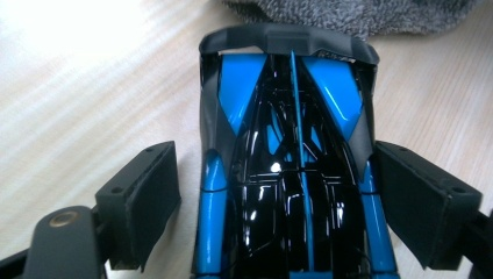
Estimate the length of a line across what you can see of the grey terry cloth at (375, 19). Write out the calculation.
Actual size ≈ 12.7 cm
Edge pixels: (243, 19), (462, 19)
Size in the image = 462 - 243 = 219 px
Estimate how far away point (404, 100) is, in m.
0.134
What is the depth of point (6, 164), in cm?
10.2
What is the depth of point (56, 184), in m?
0.101
